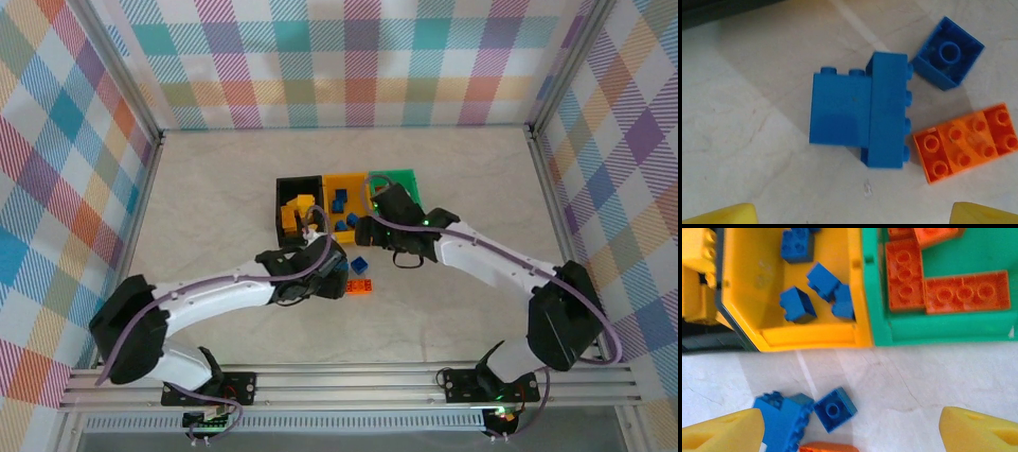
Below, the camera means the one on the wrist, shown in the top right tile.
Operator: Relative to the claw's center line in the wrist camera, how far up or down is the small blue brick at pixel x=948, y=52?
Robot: up by 1.6 in
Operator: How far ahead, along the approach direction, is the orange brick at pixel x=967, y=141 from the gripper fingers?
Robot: 2.6 in
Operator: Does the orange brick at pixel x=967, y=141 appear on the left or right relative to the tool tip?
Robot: right
